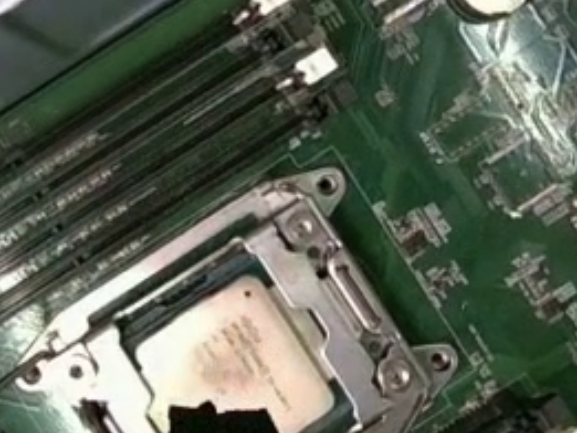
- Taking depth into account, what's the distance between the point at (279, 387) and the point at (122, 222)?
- It comes to 2.3 inches.
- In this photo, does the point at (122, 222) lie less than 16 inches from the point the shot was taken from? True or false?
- true
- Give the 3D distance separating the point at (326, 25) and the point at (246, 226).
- Close to 2.3 inches.
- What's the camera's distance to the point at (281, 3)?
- It's 8.5 inches away.
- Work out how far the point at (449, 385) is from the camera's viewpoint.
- Maybe 9.8 inches.
